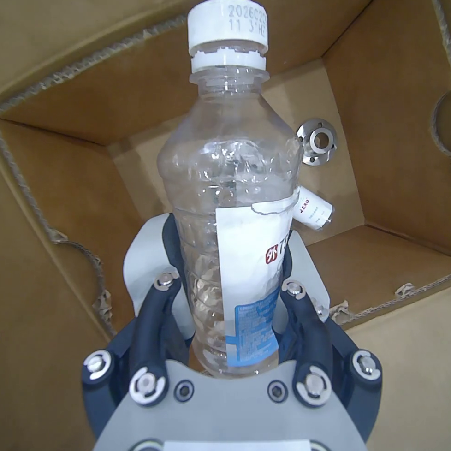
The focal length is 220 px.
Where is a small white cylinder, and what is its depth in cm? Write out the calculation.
Pixel: (314, 212)
Endpoints: (303, 223), (319, 196)
Size in the image = √((319 − 303)² + (223 − 196)²) = 31 px
Real size ≈ 3.7 cm
Distance from the camera = focal length × real size / size in the image = 220 × 3.7 / 31 = 26.3 cm
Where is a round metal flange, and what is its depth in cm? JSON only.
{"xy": [315, 142], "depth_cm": 27.0}
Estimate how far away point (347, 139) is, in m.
0.276
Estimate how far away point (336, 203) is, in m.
0.298
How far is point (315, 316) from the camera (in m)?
0.082
